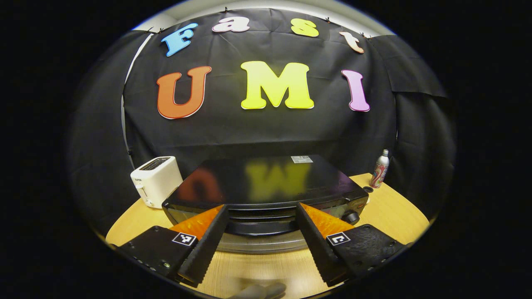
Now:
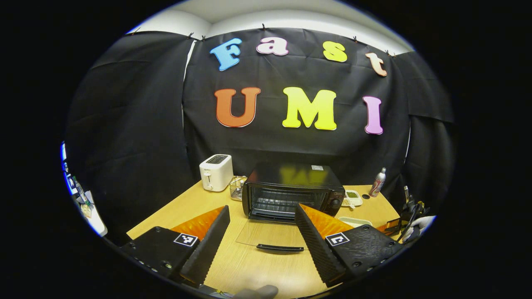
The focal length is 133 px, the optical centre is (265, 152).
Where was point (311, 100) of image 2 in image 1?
[277, 74]
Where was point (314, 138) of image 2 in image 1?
[286, 121]
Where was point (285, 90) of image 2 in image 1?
[243, 65]
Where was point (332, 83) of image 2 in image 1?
[303, 56]
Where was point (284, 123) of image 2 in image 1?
[244, 105]
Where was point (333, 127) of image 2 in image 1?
[310, 104]
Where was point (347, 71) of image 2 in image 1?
[320, 45]
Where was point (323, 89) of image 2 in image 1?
[293, 62]
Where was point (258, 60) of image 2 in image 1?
[212, 39]
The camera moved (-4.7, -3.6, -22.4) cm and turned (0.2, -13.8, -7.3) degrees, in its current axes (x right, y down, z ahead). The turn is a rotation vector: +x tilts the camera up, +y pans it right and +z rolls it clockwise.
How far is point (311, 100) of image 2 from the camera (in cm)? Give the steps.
In image 1: (277, 74)
Lens distortion: too large to triangulate
Depth ≈ 70.2 cm
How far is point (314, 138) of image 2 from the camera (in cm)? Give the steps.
In image 1: (286, 121)
Lens distortion: too large to triangulate
Depth ≈ 73.6 cm
